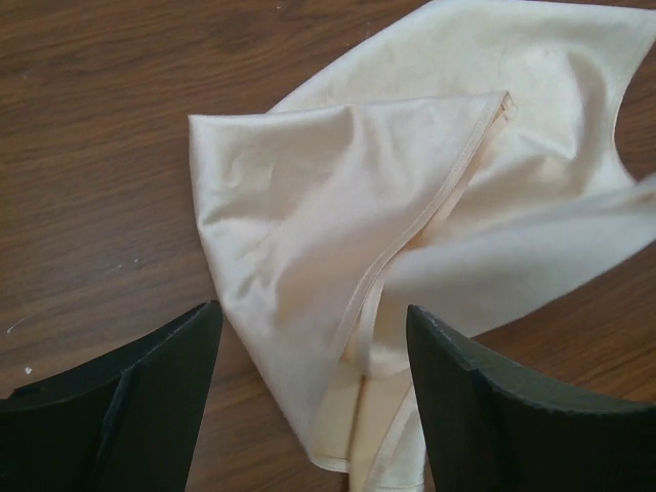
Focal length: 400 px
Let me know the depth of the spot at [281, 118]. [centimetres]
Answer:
Looks like 25.5 centimetres.
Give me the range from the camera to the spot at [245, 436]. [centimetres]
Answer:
It's 24.7 centimetres away.
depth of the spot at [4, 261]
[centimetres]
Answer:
23.5 centimetres, roughly.
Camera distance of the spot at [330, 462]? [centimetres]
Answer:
Around 25.3 centimetres.
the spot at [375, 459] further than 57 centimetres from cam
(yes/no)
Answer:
no
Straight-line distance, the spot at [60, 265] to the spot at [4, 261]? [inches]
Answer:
That's roughly 1.2 inches.
